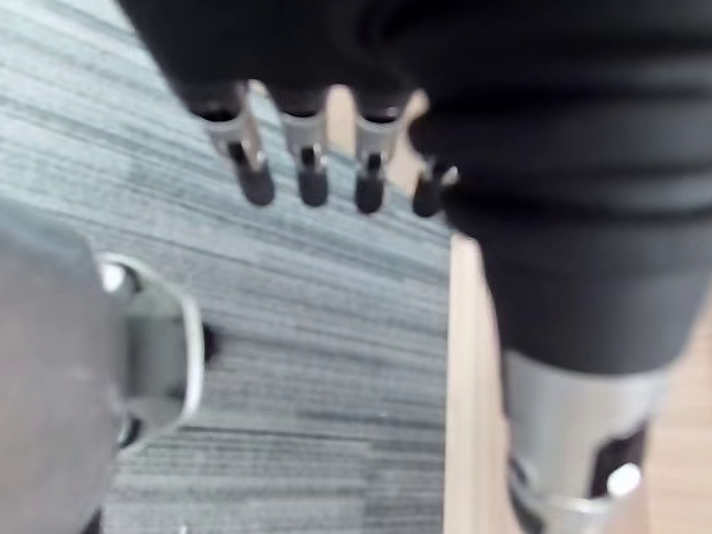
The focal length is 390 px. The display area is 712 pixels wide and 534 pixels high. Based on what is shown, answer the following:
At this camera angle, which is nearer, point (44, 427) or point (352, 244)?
point (44, 427)

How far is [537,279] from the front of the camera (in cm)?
5.3

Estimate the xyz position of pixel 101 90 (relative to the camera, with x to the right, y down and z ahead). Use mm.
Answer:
(-265, -184, 419)

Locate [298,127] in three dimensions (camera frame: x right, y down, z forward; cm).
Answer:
(-2.0, -4.8, 13.6)

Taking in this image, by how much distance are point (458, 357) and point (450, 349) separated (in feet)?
0.064

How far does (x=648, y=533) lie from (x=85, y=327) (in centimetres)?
76.9

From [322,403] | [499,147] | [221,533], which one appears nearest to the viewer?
[499,147]

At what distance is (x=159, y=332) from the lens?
0.738ft

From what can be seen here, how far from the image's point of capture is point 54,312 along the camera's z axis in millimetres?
88

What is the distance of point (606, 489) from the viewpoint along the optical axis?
0.208 ft

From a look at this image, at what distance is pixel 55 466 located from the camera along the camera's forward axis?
0.262ft

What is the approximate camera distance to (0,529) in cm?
6.7

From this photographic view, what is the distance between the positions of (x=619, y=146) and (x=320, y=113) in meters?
0.104

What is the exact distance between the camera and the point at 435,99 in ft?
0.178

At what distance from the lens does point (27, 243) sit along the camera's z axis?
0.299 ft

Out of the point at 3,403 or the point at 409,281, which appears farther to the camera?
the point at 409,281

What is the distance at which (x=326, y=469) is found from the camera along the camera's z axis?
1.401 feet

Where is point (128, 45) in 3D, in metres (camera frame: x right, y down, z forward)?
(-0.252, -0.245, 0.447)

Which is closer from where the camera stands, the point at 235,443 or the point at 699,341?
the point at 235,443

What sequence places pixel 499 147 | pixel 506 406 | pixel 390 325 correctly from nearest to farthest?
1. pixel 499 147
2. pixel 506 406
3. pixel 390 325

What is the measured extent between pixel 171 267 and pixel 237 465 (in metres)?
0.212

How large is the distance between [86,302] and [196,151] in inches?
15.42

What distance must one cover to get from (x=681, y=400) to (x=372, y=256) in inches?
20.01
